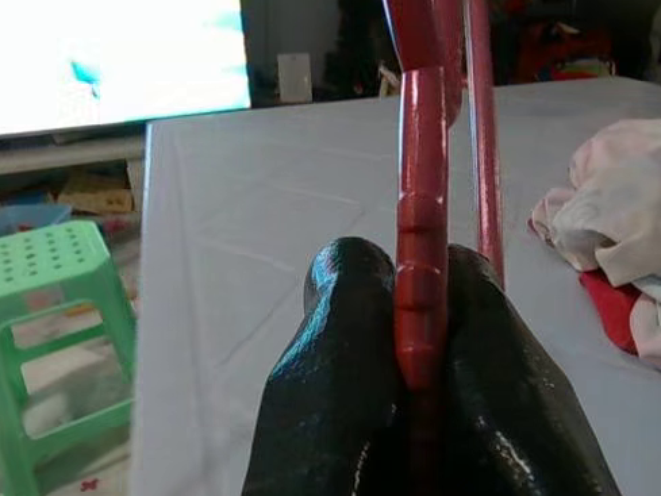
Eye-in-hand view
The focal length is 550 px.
Operator: What's the camera's distance to the point at (x=600, y=331), in centimetres? Just the number.
Robot: 27
Operator: Guess how far the point at (x=120, y=343) is from the lens. Measure in centimetres. Just the number.
Robot: 106
Operator: Can you see whether the point at (x=484, y=306) or the point at (x=83, y=466) is farther from the camera?
Robot: point at (x=83, y=466)
